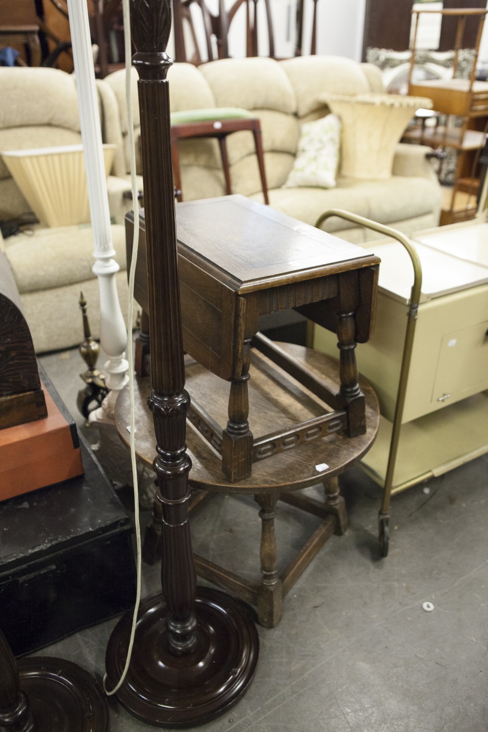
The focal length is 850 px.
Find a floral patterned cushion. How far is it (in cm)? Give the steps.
Pixel: (316, 154)
Opposite edges: (306, 185), (331, 114)
Apparent size = √((331 - 306)² + (185 - 114)²) = 75 px
Actual size ≈ 36.6 cm
Distance from the camera = focal length · actual size / apparent size = 850 · 36.6 / 75 = 414.8 cm
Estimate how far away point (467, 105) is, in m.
4.33
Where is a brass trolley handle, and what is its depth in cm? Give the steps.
Pixel: (406, 352)
Opposite edges: (385, 226), (385, 554)
Apparent size = 554 - 226 = 328 px
Actual size ≈ 86.2 cm
Distance from the camera = focal length · actual size / apparent size = 850 · 86.2 / 328 = 223.4 cm
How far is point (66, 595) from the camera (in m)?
2.22
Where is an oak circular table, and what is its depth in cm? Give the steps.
Pixel: (266, 471)
Opposite edges: (253, 350), (277, 622)
Apparent size = √((277 - 253)² + (622 - 350)²) = 273 px
Actual size ≈ 71.4 cm
Distance from the camera = focal length · actual size / apparent size = 850 · 71.4 / 273 = 222.3 cm
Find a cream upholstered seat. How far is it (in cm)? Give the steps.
Pixel: (279, 140)
Opposite edges: (110, 76), (437, 196)
Apparent size = √((437 - 110)² + (196 - 76)²) = 348 px
Actual size ≈ 169.7 cm
Distance from the camera = focal length · actual size / apparent size = 850 · 169.7 / 348 = 414.5 cm
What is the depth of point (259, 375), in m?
2.34
